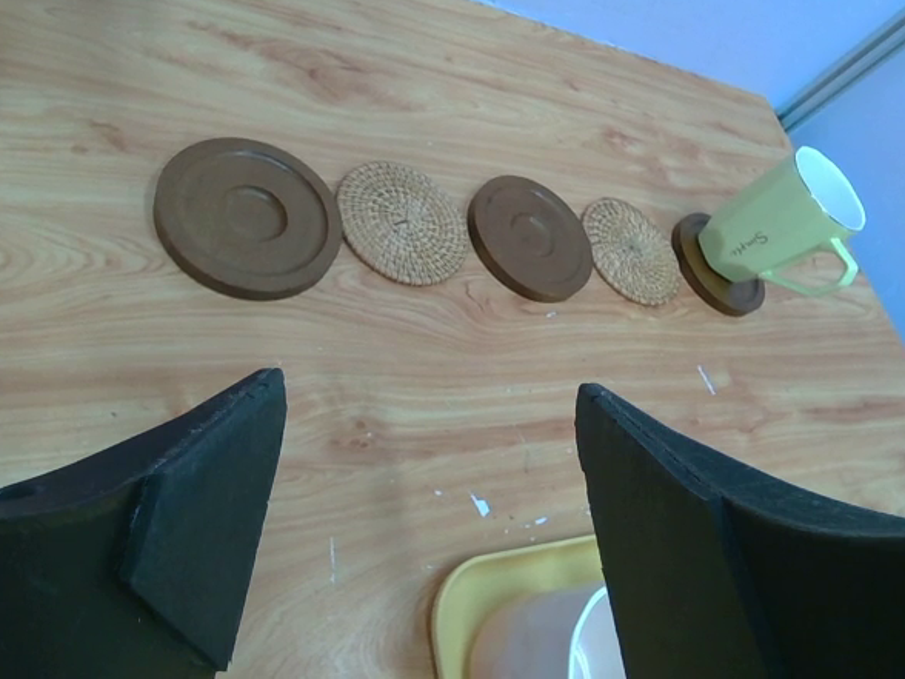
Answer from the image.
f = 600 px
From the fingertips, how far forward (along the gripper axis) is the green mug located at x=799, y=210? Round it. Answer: 29 centimetres.
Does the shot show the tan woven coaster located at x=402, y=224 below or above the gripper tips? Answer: Above.
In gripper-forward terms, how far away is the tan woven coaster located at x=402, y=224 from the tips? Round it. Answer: 23 centimetres.
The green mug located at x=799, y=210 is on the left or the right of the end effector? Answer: Right.
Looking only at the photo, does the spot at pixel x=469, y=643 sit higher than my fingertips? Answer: No.
